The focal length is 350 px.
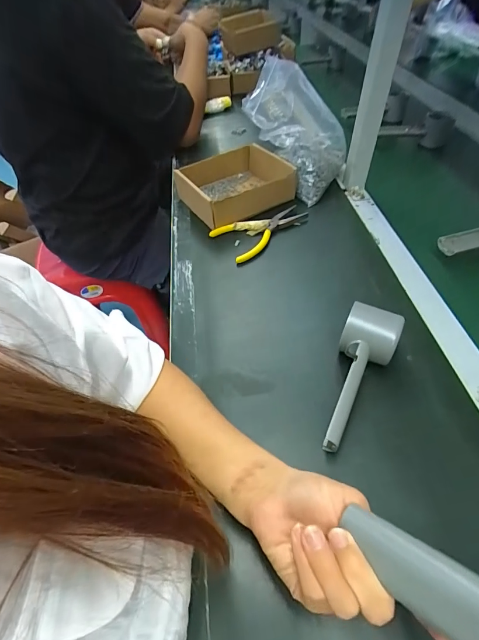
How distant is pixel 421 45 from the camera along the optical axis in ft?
3.57

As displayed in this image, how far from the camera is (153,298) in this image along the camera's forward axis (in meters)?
0.94

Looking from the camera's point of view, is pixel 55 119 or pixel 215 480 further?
pixel 55 119

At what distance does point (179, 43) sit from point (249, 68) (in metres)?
0.27

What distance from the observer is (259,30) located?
984 mm

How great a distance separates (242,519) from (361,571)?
0.312 ft

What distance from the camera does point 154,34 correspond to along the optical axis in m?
0.88

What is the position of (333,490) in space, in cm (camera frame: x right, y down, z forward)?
(6.1, 11.0, 22.5)

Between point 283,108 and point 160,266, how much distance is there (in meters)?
0.48

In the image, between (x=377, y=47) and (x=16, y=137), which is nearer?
(x=377, y=47)

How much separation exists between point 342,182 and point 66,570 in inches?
25.35

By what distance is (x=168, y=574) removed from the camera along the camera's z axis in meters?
0.16

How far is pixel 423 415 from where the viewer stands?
0.35m

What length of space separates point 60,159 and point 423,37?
3.752 feet

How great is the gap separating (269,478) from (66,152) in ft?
2.41

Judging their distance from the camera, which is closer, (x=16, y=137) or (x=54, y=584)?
(x=54, y=584)

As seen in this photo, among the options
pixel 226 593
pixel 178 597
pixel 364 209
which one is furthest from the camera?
pixel 364 209

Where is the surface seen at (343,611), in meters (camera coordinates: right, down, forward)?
(0.054, 0.151, 0.180)

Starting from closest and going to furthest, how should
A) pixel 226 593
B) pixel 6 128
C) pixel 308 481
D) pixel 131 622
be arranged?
pixel 131 622
pixel 308 481
pixel 226 593
pixel 6 128

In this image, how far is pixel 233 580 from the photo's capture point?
264 mm

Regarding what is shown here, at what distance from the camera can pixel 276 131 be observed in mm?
588

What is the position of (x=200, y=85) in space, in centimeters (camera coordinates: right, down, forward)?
(-9.9, -58.9, 87.4)

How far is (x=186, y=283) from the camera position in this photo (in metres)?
0.49
